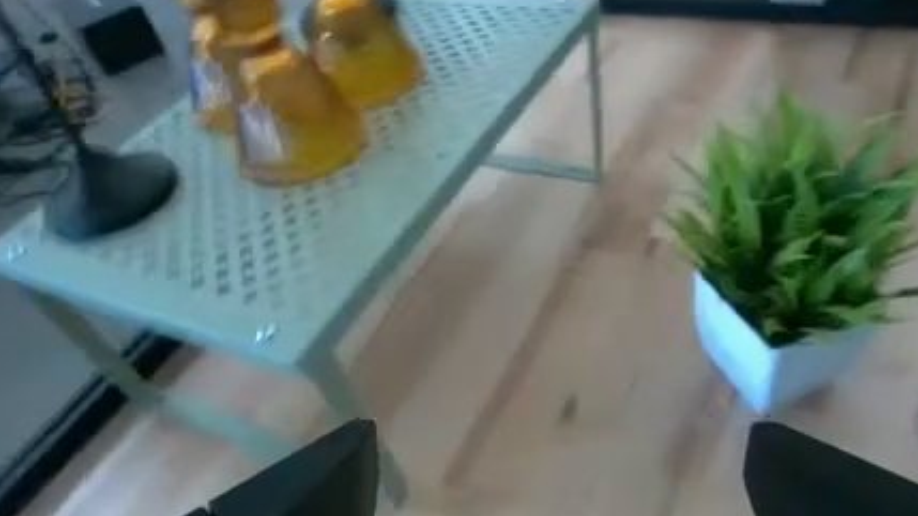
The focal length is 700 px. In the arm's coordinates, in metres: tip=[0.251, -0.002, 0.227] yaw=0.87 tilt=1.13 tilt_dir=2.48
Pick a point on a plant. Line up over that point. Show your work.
Plant: at (797, 232)
Where the gripper would land: below the image
Offset right in the image ≈ 0.105 m
Offset up in the image ≈ 0.168 m
Image right, in the arm's axes = (cos(yaw), sin(yaw)) = (cos(0.87), sin(0.87)) = (0.645, 0.764)
Image up, in the arm's axes = (-sin(yaw), cos(yaw)) = (-0.764, 0.645)
Move = offset right · image right + offset up · image up = 0.105 · (0.645, 0.764) + 0.168 · (-0.764, 0.645) = (-0.061, 0.189) m
Goal = tip + move = (0.251, -0.002) + (-0.061, 0.189) = (0.190, 0.187) m
Distance to move = √((-0.061)² + 0.189²) = 0.199 m
Lined up before moving (within 0.02 m)? 0.199 ≥ 0.02, so no
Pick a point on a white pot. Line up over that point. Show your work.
White pot: at (786, 356)
Where the gripper would land: below the image
Offset right in the image ≈ 0.108 m
Offset up in the image ≈ 0.154 m
Image right, in the arm's axes = (cos(yaw), sin(yaw)) = (cos(0.87), sin(0.87)) = (0.645, 0.764)
Image up, in the arm's axes = (-sin(yaw), cos(yaw)) = (-0.764, 0.645)
Move = offset right · image right + offset up · image up = 0.108 · (0.645, 0.764) + 0.154 · (-0.764, 0.645) = (-0.048, 0.182) m
Goal = tip + move = (0.251, -0.002) + (-0.048, 0.182) = (0.203, 0.180) m
Distance to move = √((-0.048)² + 0.182²) = 0.188 m
Lined up before moving (within 0.02 m)? 0.188 ≥ 0.02, so no
